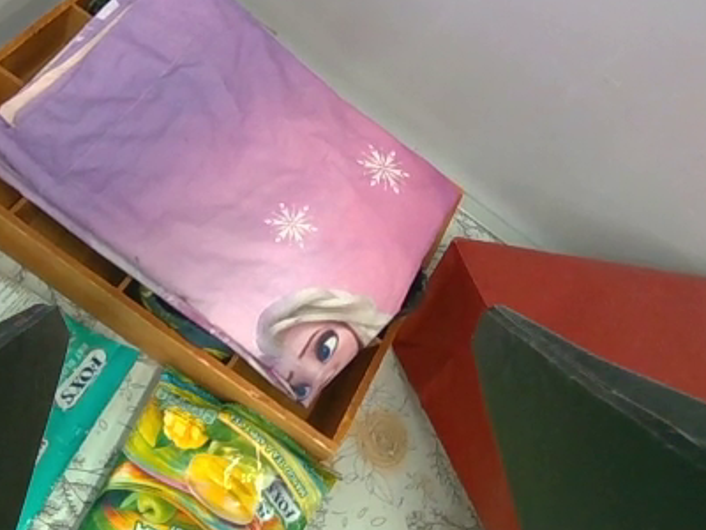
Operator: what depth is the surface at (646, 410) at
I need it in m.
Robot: Maybe 0.094 meters.
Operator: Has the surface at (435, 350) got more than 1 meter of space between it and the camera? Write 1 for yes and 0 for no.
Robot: 0
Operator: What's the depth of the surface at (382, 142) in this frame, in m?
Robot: The camera is 0.516 meters from the surface at (382, 142).
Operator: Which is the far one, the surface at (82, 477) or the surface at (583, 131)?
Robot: That's the surface at (583, 131).
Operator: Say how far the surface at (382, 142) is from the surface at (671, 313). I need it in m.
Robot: I'd say 0.244 meters.
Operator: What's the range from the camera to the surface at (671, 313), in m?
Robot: I'd say 0.522 meters.
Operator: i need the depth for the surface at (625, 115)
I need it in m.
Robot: Looks like 0.546 meters.
